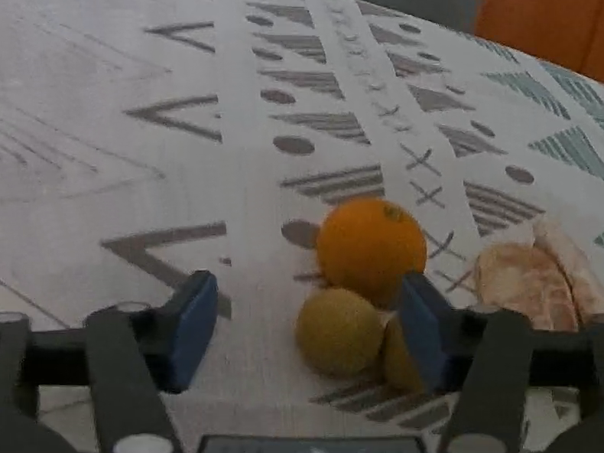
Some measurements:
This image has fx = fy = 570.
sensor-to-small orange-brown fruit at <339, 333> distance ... 6.4 in
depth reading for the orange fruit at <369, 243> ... 7.3 in
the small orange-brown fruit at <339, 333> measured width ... 1.1 in
